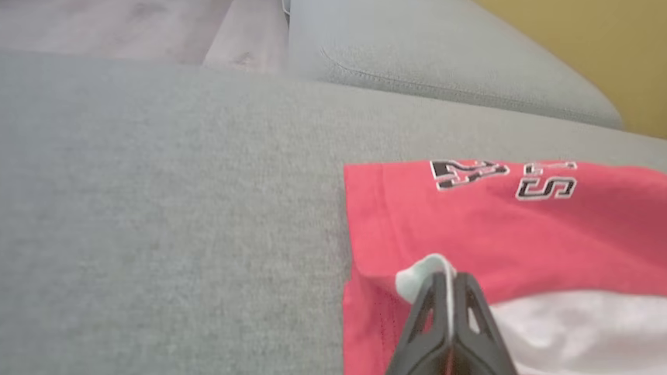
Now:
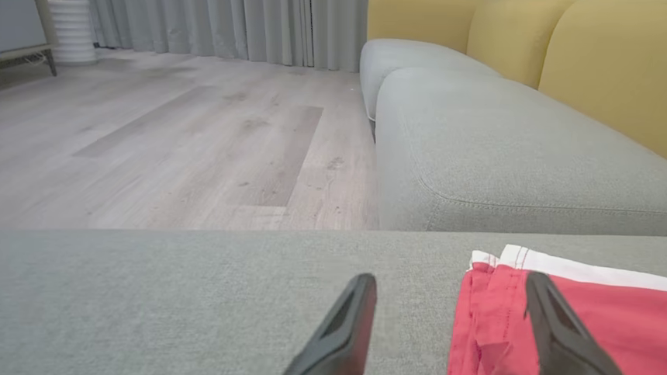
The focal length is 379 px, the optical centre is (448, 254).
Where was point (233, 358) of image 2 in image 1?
[83, 118]
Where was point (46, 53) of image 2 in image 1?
out of view
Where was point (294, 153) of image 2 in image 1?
[196, 43]
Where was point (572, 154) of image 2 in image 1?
[480, 46]
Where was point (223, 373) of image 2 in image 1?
[73, 126]
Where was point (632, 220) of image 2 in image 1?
[527, 111]
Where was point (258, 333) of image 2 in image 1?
[113, 106]
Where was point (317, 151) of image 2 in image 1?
[224, 44]
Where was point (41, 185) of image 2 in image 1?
out of view
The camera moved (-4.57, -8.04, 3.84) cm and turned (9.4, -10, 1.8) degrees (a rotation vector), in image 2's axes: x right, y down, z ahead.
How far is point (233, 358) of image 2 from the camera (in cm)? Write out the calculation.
Same point in image 1: (83, 118)
Lens distortion: too large to triangulate
Depth by eye ~ 18.1 cm
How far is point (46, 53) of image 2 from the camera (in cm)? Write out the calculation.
Same point in image 1: out of view, so can't triangulate
Depth by eye ~ 189.9 cm
